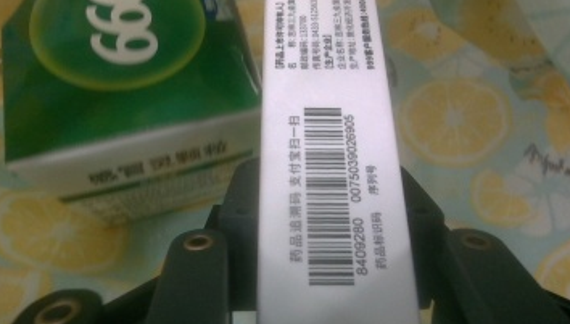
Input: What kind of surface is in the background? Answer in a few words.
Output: A cloth or cover with citrus slices
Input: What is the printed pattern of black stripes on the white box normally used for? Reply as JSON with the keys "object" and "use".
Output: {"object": "barcode", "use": "being scanned to identify or trace the product"}
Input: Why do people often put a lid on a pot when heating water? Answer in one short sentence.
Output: A lid keeps the heat in, so the water boils faster.
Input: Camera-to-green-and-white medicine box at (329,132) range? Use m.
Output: 0.069 meters
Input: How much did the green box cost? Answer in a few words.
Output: Can't tell from the photo
